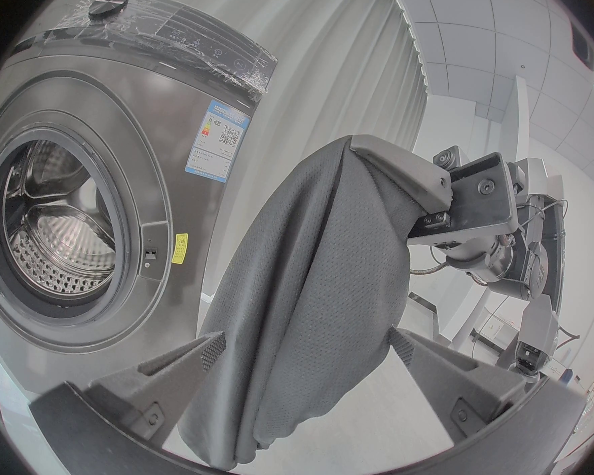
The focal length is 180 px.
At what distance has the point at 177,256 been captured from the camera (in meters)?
0.253

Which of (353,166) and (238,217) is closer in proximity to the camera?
(353,166)

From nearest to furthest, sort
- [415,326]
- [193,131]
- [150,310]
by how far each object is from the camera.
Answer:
1. [193,131]
2. [150,310]
3. [415,326]

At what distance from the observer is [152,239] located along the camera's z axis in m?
0.223

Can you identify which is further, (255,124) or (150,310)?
(255,124)

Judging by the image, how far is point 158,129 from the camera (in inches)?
6.69

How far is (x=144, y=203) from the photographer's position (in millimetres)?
199

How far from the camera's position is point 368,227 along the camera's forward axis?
8.7 centimetres

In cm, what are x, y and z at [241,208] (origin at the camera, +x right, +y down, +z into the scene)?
(-26.7, -14.0, 81.7)

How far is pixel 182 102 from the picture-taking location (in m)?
0.171

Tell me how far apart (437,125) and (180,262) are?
9.956 ft

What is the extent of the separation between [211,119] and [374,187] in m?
0.245

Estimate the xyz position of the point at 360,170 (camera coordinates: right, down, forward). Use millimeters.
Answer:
(35, -38, 90)

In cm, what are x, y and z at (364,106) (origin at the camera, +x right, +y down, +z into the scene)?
(45.4, -91.0, 99.1)

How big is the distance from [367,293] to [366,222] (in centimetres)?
3.8

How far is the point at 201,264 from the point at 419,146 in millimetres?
2752

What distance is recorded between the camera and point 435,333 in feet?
3.901

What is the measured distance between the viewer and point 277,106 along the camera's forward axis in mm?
642

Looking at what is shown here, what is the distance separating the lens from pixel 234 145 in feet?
0.808

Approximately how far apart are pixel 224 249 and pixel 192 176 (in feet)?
2.022

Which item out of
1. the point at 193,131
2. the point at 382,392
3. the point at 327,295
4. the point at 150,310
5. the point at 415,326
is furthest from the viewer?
the point at 415,326

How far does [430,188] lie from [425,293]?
2.597 meters

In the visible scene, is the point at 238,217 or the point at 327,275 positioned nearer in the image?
the point at 327,275
